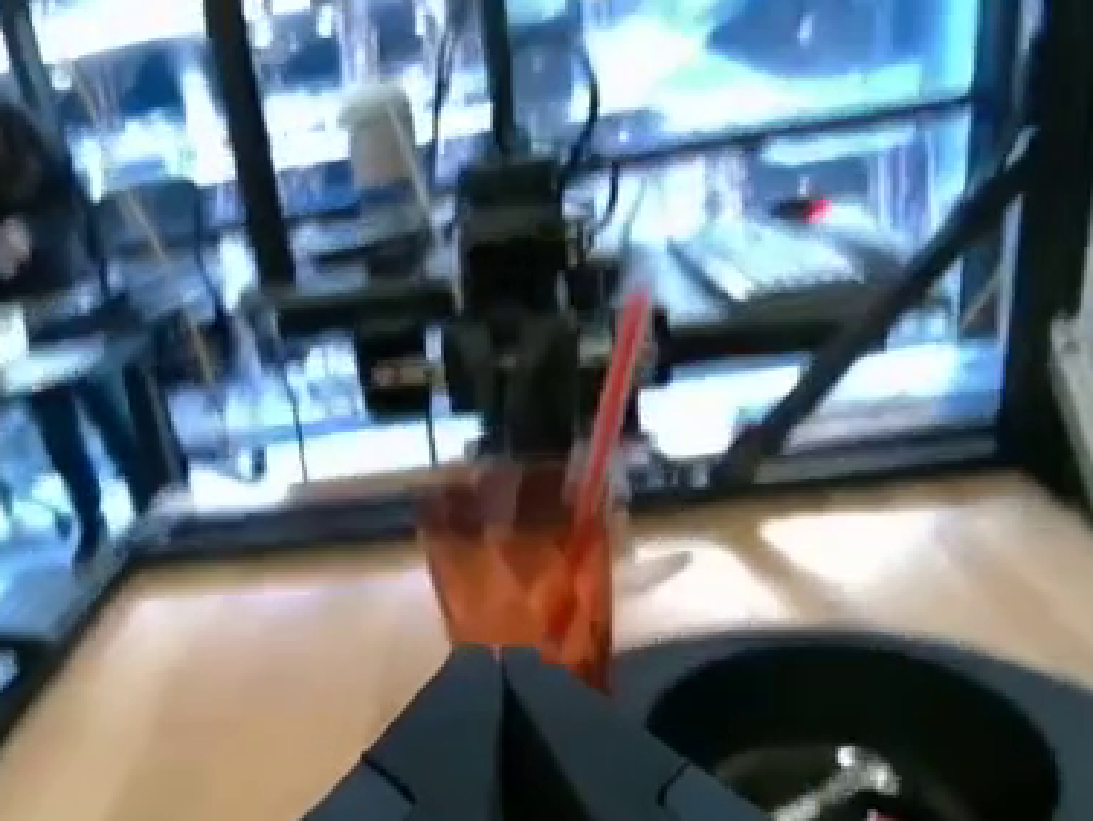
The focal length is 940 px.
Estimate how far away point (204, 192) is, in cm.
330.3
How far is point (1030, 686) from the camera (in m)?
0.51
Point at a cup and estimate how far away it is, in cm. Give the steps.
Pixel: (523, 558)
Edges: (431, 571), (610, 578)
Span in pixels = sqrt((610 - 431)^2 + (578 - 571)^2) = 179 px
True span ≈ 8.4 cm
Depth = focal length * true span / span in pixels = 940 * 8.4 / 179 = 44.1 cm
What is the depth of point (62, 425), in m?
2.99
